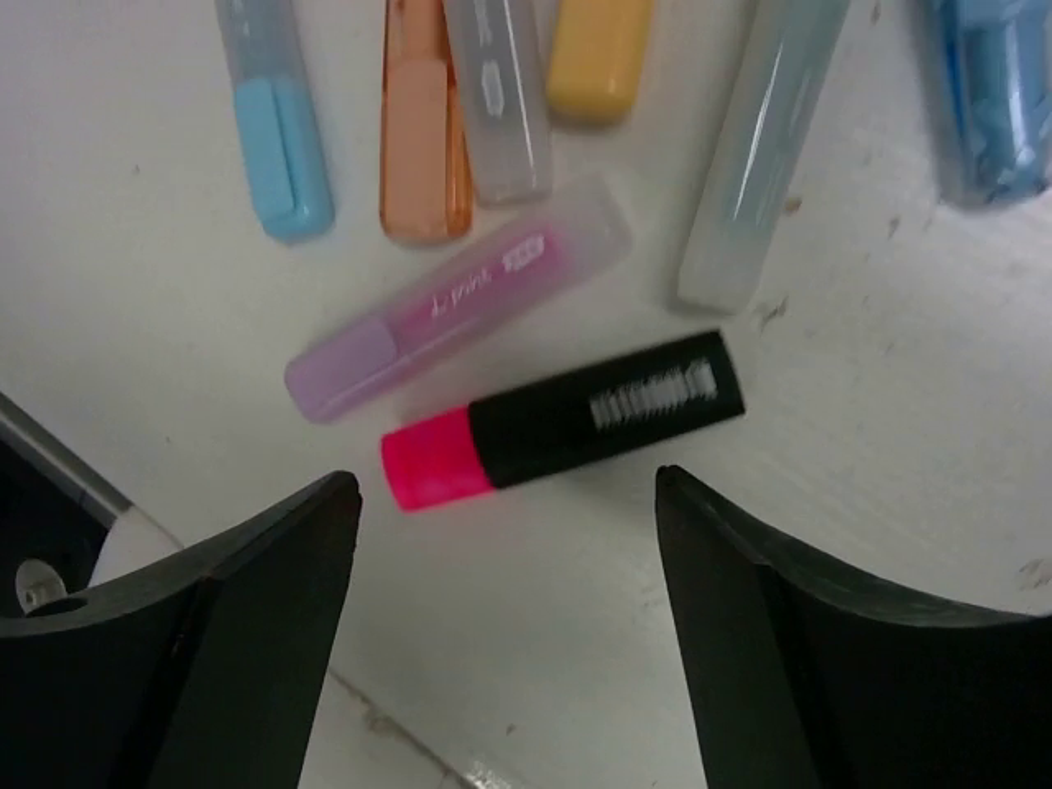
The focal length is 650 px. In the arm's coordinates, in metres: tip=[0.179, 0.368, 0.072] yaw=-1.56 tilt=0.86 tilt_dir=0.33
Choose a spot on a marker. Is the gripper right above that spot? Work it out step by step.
Marker: pixel (553, 426)
Going straight down, the gripper lands at: (545, 463)
Gap right in the picture ≈ 0.002 m
Gap up in the picture ≈ 0.010 m
Picture right, in the arm's axes = (cos(yaw), sin(yaw)) = (cos(-1.56), sin(-1.56)) = (0.011, -1.000)
Picture up, in the arm's axes = (-sin(yaw), cos(yaw)) = (1.000, 0.011)
Move = gap right × picture right + gap up × picture up = 0.002 × (0.011, -1.000) + 0.010 × (1.000, 0.011) = (0.010, -0.002) m
New position = tip + move = (0.179, 0.368) + (0.010, -0.002) = (0.189, 0.366) m
Distance to move = √(0.010² + (-0.002)²) = 0.010 m
Lined up (within 0.02 m)? 0.010 < 0.02, so yes
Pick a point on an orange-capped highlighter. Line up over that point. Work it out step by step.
Orange-capped highlighter: pixel (424, 176)
Going straight down, the gripper lands at: (545, 463)
Gap right in the picture ≈ -0.033 m
Gap up in the picture ≈ 0.078 m
Picture right, in the arm's axes = (cos(yaw), sin(yaw)) = (cos(-1.56), sin(-1.56)) = (0.011, -1.000)
Picture up, in the arm's axes = (-sin(yaw), cos(yaw)) = (1.000, 0.011)
Move = gap right × picture right + gap up × picture up = -0.033 × (0.011, -1.000) + 0.078 × (1.000, 0.011) = (0.078, 0.034) m
New position = tip + move = (0.179, 0.368) + (0.078, 0.034) = (0.257, 0.402) m
Distance to move = √(0.078² + 0.034²) = 0.085 m
Lined up already (within 0.02 m)? 0.085 ≥ 0.02, so no
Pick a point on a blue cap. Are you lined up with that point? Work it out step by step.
Blue cap: pixel (272, 106)
Going straight down, the gripper lands at: (545, 463)
Gap right in the picture ≈ -0.081 m
Gap up in the picture ≈ 0.103 m
Picture right, in the arm's axes = (cos(yaw), sin(yaw)) = (cos(-1.56), sin(-1.56)) = (0.011, -1.000)
Picture up, in the arm's axes = (-sin(yaw), cos(yaw)) = (1.000, 0.011)
Move = gap right × picture right + gap up × picture up = -0.081 × (0.011, -1.000) + 0.103 × (1.000, 0.011) = (0.102, 0.082) m
New position = tip + move = (0.179, 0.368) + (0.102, 0.082) = (0.281, 0.450) m
Distance to move = √(0.102² + 0.082²) = 0.131 m
Lined up (within 0.02 m)? 0.131 ≥ 0.02, so no
